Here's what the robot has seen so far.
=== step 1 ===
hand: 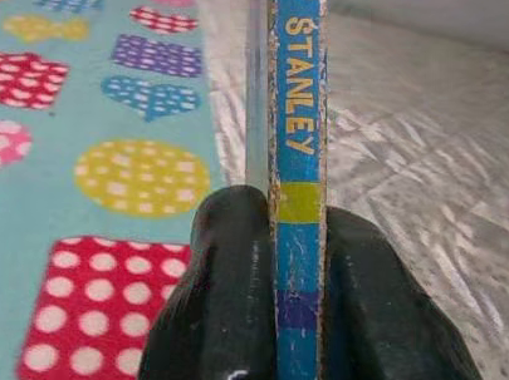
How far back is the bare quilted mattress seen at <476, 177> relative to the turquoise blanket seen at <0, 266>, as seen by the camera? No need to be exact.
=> 32 cm
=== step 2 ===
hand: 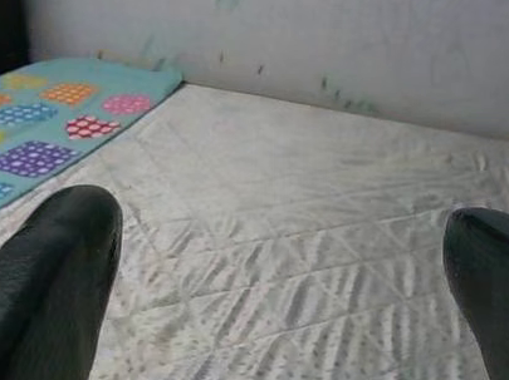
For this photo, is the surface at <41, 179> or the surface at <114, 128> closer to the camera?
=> the surface at <41, 179>
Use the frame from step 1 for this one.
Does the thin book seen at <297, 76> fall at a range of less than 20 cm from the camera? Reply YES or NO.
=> YES
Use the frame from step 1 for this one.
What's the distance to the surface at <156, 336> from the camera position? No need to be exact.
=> 6 cm
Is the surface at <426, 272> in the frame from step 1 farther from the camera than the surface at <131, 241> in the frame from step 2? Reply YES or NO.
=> NO
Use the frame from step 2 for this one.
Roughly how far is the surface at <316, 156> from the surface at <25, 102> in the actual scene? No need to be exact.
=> 69 cm
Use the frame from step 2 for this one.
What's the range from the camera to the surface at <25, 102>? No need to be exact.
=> 119 cm
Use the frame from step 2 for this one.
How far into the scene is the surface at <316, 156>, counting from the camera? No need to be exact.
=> 106 cm
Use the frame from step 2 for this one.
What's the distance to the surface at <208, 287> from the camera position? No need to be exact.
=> 68 cm
